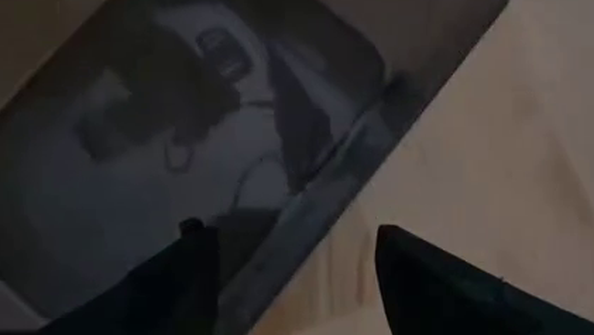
Report the depth value at the surface at column 233, row 143. Answer in centimetres. Digits only.
Answer: 18.9
Could you estimate how far the surface at column 208, row 200 is from the camera (centimetres)? Digits only.
Answer: 18.5
Say how far the surface at column 257, row 10 is from the surface at column 208, row 200. Answer in centimetres. Digits only.
Answer: 8.5
Report the depth value at the surface at column 263, row 225. Answer in centimetres. Digits only.
Answer: 18.5
Looking at this photo, what's the depth of the surface at column 199, row 157 (centimetres)? Digits only.
Answer: 18.7
